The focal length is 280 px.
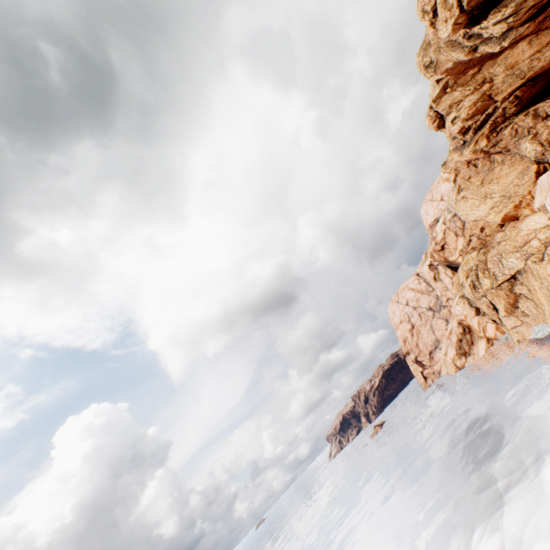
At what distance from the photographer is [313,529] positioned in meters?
67.4

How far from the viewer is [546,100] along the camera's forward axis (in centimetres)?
3316

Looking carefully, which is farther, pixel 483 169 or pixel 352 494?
pixel 352 494

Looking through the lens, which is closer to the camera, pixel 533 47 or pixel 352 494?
pixel 533 47

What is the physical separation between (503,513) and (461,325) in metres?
55.5

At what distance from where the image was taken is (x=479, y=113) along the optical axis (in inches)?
1469

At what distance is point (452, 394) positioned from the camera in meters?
56.9

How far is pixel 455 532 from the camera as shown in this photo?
23109 mm

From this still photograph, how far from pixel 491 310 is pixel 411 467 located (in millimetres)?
31328

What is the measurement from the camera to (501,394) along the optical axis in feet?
120

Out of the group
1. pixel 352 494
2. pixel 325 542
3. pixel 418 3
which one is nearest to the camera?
pixel 418 3

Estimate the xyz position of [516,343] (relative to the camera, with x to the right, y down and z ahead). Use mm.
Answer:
(40850, 11537, 46438)

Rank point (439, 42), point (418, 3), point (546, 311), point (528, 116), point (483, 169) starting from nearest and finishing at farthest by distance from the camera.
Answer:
point (418, 3)
point (439, 42)
point (528, 116)
point (546, 311)
point (483, 169)

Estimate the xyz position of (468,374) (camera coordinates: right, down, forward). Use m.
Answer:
(40.94, 20.97, 58.09)

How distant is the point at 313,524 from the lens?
235 feet

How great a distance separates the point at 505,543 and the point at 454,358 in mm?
58190

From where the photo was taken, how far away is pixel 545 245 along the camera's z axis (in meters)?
41.6

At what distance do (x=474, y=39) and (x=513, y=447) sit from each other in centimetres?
3822

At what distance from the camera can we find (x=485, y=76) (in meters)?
33.0

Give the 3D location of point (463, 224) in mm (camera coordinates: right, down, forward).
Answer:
(45529, -12134, 66375)

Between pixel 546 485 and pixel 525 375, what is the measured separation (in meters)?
20.6

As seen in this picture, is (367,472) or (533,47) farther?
(367,472)

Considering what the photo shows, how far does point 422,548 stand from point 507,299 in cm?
4059
